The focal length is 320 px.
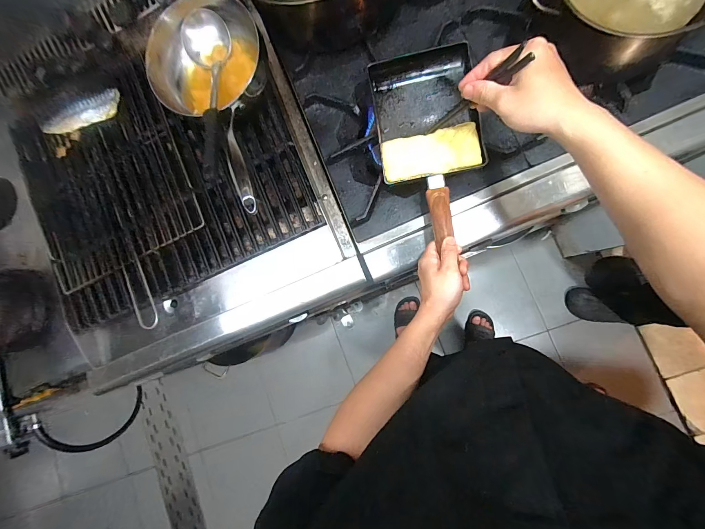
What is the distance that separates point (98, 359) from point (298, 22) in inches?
30.03

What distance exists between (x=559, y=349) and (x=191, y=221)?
1.34 metres

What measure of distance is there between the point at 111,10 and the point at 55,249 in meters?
0.50

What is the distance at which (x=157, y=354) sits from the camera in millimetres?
640

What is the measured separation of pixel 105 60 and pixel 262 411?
1.42 m

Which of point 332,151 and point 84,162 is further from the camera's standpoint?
point 84,162

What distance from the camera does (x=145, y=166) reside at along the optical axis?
61.2 centimetres

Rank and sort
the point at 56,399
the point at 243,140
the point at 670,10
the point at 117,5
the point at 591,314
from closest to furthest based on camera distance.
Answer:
the point at 670,10, the point at 243,140, the point at 117,5, the point at 591,314, the point at 56,399

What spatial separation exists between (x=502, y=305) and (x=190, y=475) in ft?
5.23

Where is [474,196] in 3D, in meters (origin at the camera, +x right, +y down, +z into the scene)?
(0.232, -0.129, 0.593)

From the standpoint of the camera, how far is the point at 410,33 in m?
0.55

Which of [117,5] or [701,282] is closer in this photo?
[701,282]

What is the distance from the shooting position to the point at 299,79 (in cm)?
57.4

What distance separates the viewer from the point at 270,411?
4.932ft

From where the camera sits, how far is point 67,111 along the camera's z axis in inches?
24.57

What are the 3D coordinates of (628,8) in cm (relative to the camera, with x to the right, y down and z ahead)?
(34.7, -32.1, 38.9)

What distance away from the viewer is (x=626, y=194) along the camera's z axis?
10.93 inches

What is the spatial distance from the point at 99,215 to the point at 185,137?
0.760 ft

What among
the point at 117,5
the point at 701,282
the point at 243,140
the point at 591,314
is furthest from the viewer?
the point at 591,314

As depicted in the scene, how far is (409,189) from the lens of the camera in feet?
1.75

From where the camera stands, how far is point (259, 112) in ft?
1.87

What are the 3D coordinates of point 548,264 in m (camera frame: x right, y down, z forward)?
(0.771, -0.001, 1.229)

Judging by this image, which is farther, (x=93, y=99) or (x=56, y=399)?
(x=56, y=399)
